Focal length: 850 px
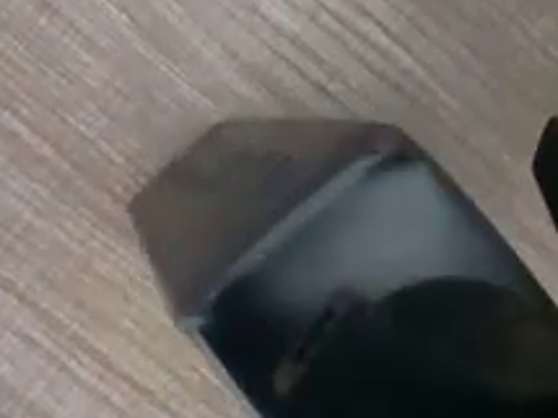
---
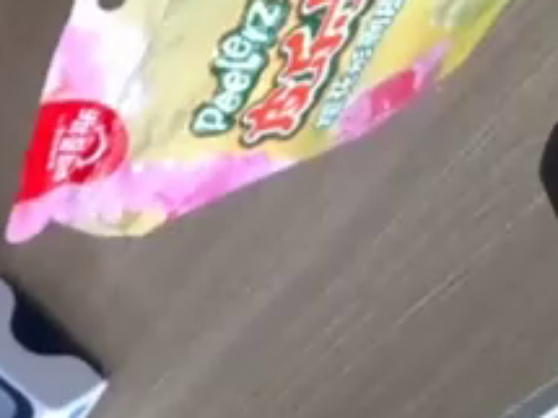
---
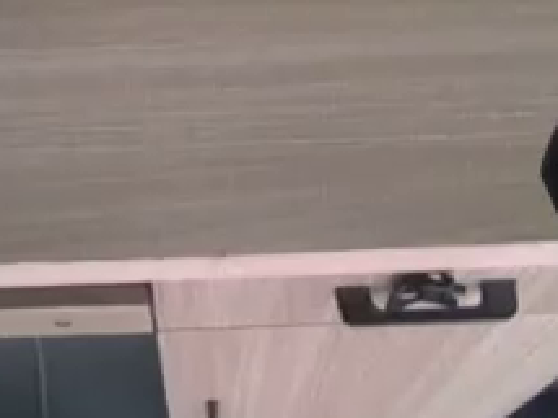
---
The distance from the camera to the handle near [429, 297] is 51.2 cm.
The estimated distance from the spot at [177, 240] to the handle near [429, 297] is 16.7 cm.
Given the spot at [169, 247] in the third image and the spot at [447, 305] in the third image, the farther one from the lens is the spot at [447, 305] in the third image.
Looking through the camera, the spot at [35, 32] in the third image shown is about 46.9 cm away.
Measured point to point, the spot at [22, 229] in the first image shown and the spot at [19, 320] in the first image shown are 2.0 cm apart.
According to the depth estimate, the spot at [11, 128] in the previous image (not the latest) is 49.9 cm from the camera.
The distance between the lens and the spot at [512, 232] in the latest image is 45.1 cm.
